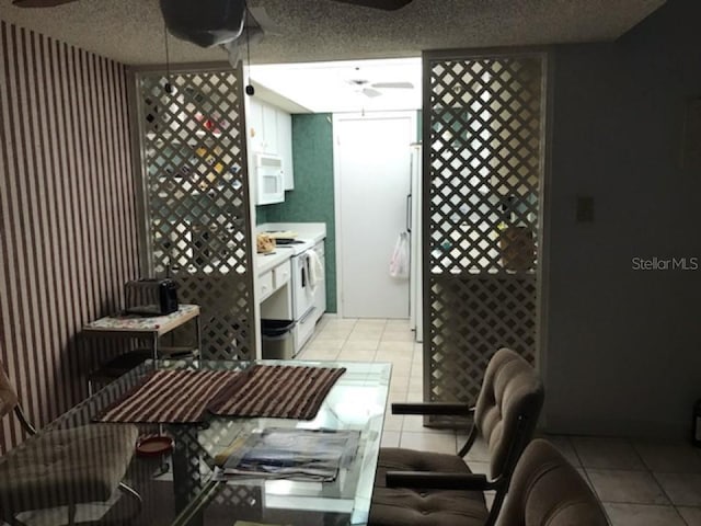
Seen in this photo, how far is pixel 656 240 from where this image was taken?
3.17m

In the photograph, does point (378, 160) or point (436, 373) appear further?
point (378, 160)

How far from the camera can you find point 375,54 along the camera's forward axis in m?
3.21

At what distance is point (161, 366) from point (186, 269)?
4.00ft

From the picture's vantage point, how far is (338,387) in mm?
2213

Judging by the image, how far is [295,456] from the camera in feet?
5.45

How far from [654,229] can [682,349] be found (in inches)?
26.1

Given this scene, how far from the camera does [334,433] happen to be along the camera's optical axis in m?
1.83

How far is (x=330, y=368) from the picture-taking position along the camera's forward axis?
7.93ft

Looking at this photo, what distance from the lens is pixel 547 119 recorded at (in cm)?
319

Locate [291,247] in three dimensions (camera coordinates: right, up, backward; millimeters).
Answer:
(-498, 135, -5129)

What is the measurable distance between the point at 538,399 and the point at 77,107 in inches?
100

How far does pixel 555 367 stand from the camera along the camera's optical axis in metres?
3.34

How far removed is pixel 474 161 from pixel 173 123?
1.79 metres

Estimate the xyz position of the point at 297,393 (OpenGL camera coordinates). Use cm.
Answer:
(-19, -46, -213)

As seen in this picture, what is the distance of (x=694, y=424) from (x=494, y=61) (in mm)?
2202

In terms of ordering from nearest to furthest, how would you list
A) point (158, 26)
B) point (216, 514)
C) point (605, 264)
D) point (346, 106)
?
1. point (216, 514)
2. point (158, 26)
3. point (605, 264)
4. point (346, 106)

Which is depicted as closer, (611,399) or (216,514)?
(216,514)

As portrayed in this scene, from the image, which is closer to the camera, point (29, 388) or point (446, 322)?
point (29, 388)

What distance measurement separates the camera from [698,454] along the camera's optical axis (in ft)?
10.2

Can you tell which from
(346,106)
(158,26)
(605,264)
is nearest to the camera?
(158,26)

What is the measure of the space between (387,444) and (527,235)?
1383 mm

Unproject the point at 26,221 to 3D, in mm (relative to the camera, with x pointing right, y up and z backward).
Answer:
(-1388, 176, -2590)
